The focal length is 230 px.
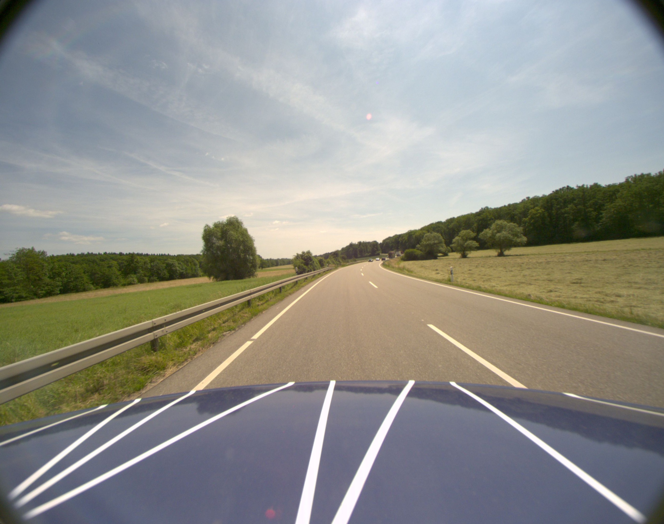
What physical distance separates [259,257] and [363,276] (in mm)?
43210

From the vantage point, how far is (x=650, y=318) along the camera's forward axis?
9050mm

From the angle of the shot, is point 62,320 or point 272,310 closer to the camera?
point 272,310

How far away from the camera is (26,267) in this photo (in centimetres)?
7203

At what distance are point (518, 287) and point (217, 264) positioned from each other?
53510 millimetres

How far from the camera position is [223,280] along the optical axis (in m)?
49.4

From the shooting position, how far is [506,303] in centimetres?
857

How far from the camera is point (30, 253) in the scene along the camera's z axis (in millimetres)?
74074

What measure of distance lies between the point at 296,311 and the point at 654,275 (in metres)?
27.9

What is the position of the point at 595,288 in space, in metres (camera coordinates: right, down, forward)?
(17.96, 1.66, 15.95)

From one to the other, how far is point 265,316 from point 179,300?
18.2 meters

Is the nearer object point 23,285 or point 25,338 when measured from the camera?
point 25,338

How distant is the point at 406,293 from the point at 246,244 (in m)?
50.1

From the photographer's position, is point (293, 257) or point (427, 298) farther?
point (293, 257)

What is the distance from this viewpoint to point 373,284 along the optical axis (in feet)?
52.8

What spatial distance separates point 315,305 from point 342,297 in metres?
2.14

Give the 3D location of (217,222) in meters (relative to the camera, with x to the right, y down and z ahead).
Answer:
(-28.05, -10.22, 56.55)

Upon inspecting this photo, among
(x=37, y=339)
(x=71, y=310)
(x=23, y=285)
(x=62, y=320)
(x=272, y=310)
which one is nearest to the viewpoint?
(x=272, y=310)

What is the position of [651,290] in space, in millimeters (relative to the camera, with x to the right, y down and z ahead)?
(18345, 1508, 13428)

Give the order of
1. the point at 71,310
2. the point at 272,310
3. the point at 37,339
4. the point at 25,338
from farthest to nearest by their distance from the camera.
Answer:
1. the point at 71,310
2. the point at 25,338
3. the point at 37,339
4. the point at 272,310

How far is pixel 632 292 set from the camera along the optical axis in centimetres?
1373

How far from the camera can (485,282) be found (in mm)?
23503

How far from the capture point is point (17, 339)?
10.2 m
